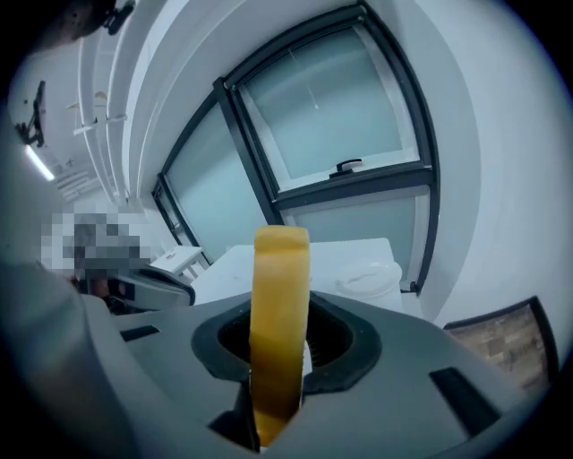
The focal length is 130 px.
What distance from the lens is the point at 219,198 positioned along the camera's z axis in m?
1.164

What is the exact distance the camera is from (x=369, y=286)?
27.6 centimetres

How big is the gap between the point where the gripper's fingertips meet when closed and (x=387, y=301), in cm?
27.1

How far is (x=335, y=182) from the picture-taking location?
621 millimetres

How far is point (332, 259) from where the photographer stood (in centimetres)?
42.3

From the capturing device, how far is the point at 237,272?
0.536 meters

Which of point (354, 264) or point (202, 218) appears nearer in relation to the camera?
point (354, 264)

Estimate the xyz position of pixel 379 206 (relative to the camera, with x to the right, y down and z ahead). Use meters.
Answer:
(0.482, -0.108, 0.631)

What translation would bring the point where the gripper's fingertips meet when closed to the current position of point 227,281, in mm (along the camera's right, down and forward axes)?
(-236, 165, 395)

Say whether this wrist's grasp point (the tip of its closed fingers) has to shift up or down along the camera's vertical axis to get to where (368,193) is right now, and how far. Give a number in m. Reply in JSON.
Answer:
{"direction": "up", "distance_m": 0.215}

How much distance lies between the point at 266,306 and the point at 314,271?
0.366m

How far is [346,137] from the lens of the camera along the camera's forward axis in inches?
21.36

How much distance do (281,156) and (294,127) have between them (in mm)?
175

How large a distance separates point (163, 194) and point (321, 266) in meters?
2.769

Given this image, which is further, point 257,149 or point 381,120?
point 257,149

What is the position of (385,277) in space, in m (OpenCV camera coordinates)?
(0.235, 0.121, 0.274)

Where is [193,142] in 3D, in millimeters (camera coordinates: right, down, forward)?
(-848, -769, 958)

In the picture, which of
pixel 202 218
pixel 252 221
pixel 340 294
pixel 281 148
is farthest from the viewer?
pixel 202 218

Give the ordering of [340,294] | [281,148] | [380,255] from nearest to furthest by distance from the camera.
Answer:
[340,294]
[380,255]
[281,148]

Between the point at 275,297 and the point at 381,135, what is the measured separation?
2.432 feet

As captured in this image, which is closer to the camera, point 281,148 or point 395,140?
point 395,140

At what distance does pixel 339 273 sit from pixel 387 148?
596 millimetres

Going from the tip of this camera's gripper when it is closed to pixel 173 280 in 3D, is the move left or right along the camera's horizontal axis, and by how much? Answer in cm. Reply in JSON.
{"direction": "left", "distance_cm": 11.7}

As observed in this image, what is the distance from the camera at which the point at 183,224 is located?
5.723 feet

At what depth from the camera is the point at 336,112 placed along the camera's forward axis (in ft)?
1.639

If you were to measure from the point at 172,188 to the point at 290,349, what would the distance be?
2329 mm

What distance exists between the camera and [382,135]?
0.466 meters
